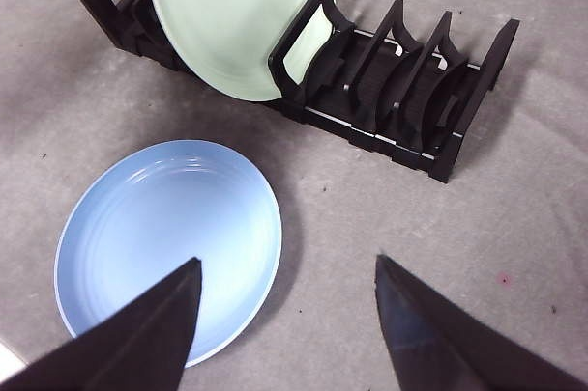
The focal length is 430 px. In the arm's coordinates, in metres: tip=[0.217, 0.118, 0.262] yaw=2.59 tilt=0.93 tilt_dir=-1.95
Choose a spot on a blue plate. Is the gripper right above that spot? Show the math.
Blue plate: pixel (180, 201)
Where the gripper would land: (355, 368)
Error right in the picture ≈ -0.149 m
Error up in the picture ≈ 0.141 m
Picture right, in the arm's axes = (cos(yaw), sin(yaw)) = (cos(2.59), sin(2.59)) = (-0.852, 0.524)
Picture up, in the arm's axes = (-sin(yaw), cos(yaw)) = (-0.524, -0.852)
Move = error right × picture right + error up × picture up = -0.149 × (-0.852, 0.524) + 0.141 × (-0.524, -0.852) = (0.053, -0.198) m
Target = tip + move = (0.217, 0.118) + (0.053, -0.198) = (0.270, -0.080) m
Length of the move = √(0.053² + (-0.198)²) = 0.205 m
Lined up (within 0.02 m)? 0.205 ≥ 0.02, so no
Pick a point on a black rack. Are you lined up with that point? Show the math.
Black rack: pixel (399, 96)
Where the gripper would land: (355, 368)
Error right in the picture ≈ 0.053 m
Error up in the picture ≈ 0.181 m
Picture right, in the arm's axes = (cos(yaw), sin(yaw)) = (cos(2.59), sin(2.59)) = (-0.852, 0.524)
Picture up, in the arm's axes = (-sin(yaw), cos(yaw)) = (-0.524, -0.852)
Move = error right × picture right + error up × picture up = 0.053 × (-0.852, 0.524) + 0.181 × (-0.524, -0.852) = (-0.140, -0.126) m
Target = tip + move = (0.217, 0.118) + (-0.140, -0.126) = (0.077, -0.008) m
Length of the move = √((-0.140)² + (-0.126)²) = 0.188 m
Lined up (within 0.02 m)? 0.188 ≥ 0.02, so no
